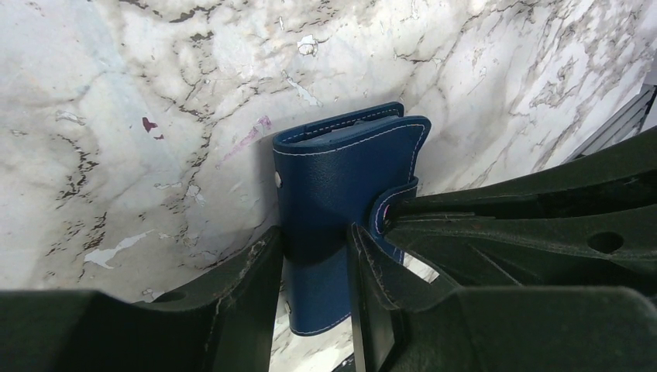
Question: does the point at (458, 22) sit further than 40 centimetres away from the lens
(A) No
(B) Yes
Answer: A

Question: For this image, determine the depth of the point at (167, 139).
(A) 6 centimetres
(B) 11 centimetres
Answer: B

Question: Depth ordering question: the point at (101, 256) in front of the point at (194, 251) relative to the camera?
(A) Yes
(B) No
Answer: A

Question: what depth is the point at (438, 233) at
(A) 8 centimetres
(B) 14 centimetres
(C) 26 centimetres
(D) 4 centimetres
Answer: B

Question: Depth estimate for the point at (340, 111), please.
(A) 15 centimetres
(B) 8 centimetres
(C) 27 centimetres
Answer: A

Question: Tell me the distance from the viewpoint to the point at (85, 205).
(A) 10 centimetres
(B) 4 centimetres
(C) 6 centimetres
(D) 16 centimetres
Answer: A

